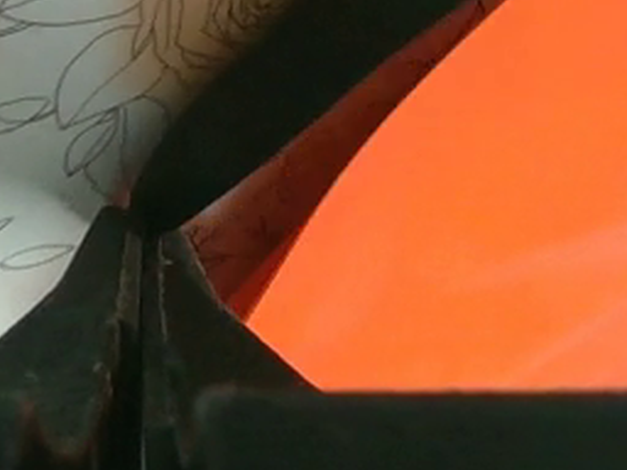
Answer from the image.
- camera depth of the surface at x=442, y=74 (metres): 0.148
- range to the surface at x=422, y=238 (metres): 0.180
- the surface at x=508, y=449 camera distance (metres): 0.035
- camera proximity the surface at x=133, y=324 vs the surface at x=121, y=236: surface at x=133, y=324
- estimated depth of the surface at x=456, y=182 (metres): 0.171
- Euclidean distance the surface at x=37, y=277 to the surface at x=508, y=449 (metres): 0.127
- the surface at x=37, y=277 camera distance (metres): 0.151
